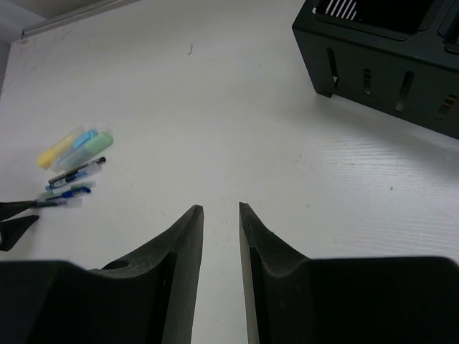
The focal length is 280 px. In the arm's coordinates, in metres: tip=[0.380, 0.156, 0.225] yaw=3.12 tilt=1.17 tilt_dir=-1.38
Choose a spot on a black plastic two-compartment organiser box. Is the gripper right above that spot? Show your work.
Black plastic two-compartment organiser box: pixel (380, 64)
Going straight down, the gripper lands at: (302, 228)
Gap right in the picture ≈ 0.092 m
Gap up in the picture ≈ 0.111 m
Picture right, in the arm's axes = (cos(yaw), sin(yaw)) = (cos(3.12), sin(3.12)) = (-1.000, 0.022)
Picture up, in the arm's axes = (-sin(yaw), cos(yaw)) = (-0.022, -1.000)
Move = gap right × picture right + gap up × picture up = 0.092 × (-1.000, 0.022) + 0.111 × (-0.022, -1.000) = (-0.094, -0.109) m
Goal = tip + move = (0.380, 0.156) + (-0.094, -0.109) = (0.286, 0.047) m
Distance to move = √((-0.094)² + (-0.109)²) = 0.144 m
Lined up (within 0.02 m)? 0.144 ≥ 0.02, so no
